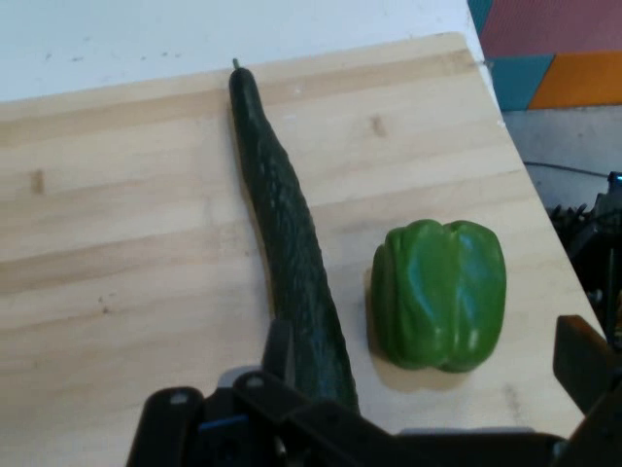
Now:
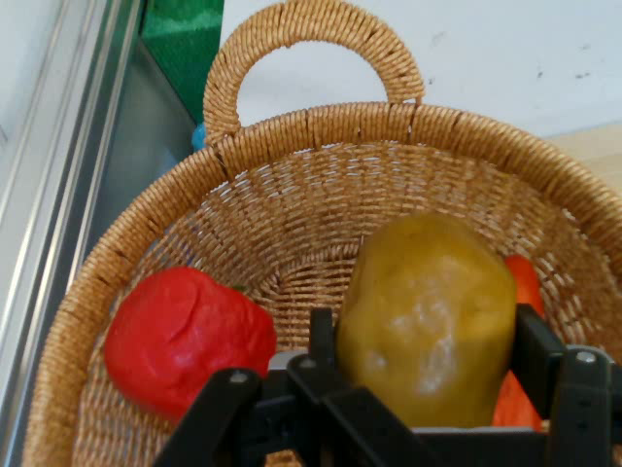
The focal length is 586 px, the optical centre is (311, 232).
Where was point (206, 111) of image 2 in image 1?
out of view
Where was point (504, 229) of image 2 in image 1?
out of view
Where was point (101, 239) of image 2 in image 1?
out of view
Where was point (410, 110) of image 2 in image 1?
out of view
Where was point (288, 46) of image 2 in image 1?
out of view
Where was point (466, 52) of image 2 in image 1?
[1, 33]
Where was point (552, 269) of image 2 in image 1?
out of view
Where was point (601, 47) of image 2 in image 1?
[97, 39]
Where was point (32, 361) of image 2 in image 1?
out of view
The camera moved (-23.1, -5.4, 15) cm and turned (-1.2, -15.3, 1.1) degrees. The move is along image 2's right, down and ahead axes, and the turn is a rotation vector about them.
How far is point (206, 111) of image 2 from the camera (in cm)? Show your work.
In image 1: out of view, so can't triangulate
Estimated depth ≈ 28.6 cm
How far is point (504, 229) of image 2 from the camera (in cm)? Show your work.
In image 1: out of view, so can't triangulate
Estimated depth ≈ 29.1 cm
